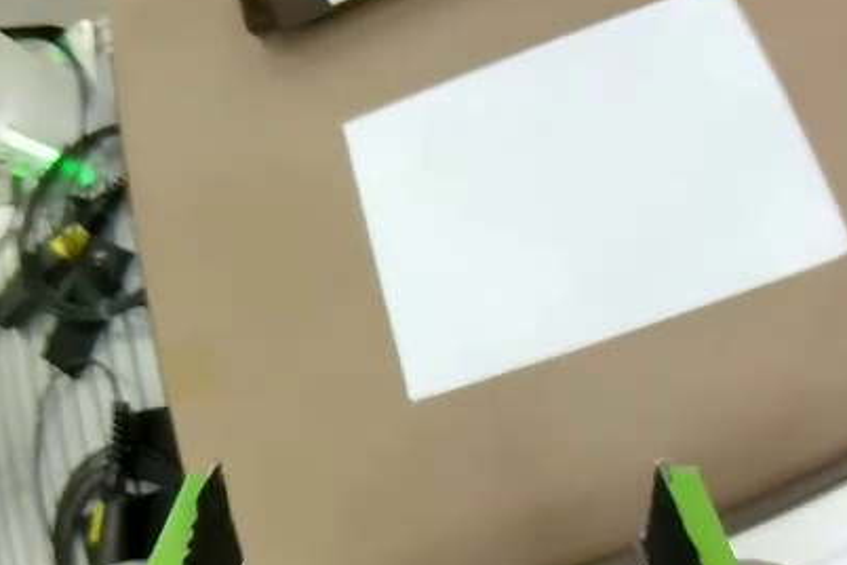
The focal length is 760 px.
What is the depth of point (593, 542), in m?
0.42
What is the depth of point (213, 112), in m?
0.60
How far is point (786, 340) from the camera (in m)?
0.42
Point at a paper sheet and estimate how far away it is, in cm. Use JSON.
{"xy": [614, 180], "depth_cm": 48.0}
